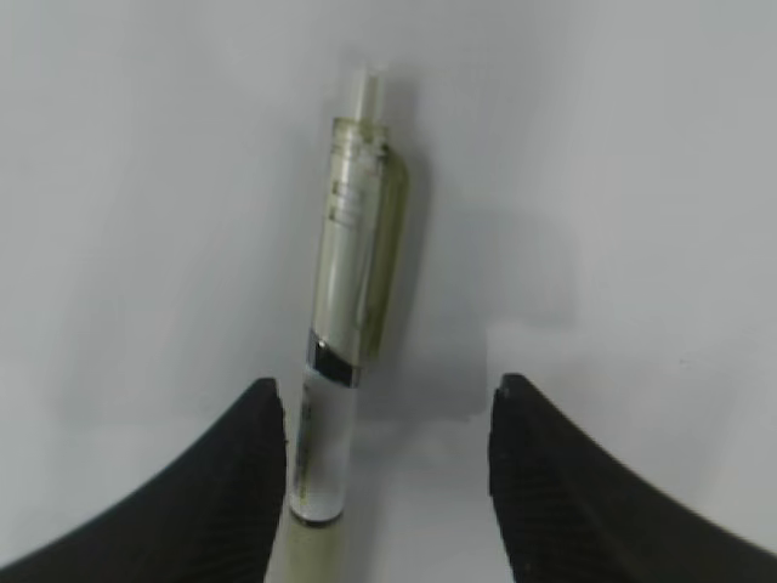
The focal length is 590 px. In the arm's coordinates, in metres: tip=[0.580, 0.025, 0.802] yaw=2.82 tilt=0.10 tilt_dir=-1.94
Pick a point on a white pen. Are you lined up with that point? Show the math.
White pen: pixel (368, 175)
Going straight down, the gripper lands at: (384, 376)
Offset right in the picture ≈ -0.002 m
Offset up in the picture ≈ 0.045 m
Picture right, in the arm's axes = (cos(yaw), sin(yaw)) = (cos(2.82), sin(2.82)) = (-0.949, 0.316)
Picture up, in the arm's axes = (-sin(yaw), cos(yaw)) = (-0.316, -0.949)
Move = offset right × picture right + offset up × picture up = -0.002 × (-0.949, 0.316) + 0.045 × (-0.316, -0.949) = (-0.012, -0.043) m
New position = tip + move = (0.580, 0.025) + (-0.012, -0.043) = (0.568, -0.018) m
Length of the move = √((-0.012)² + (-0.043)²) = 0.045 m
Lined up (within 0.02 m)? 0.045 ≥ 0.02, so no
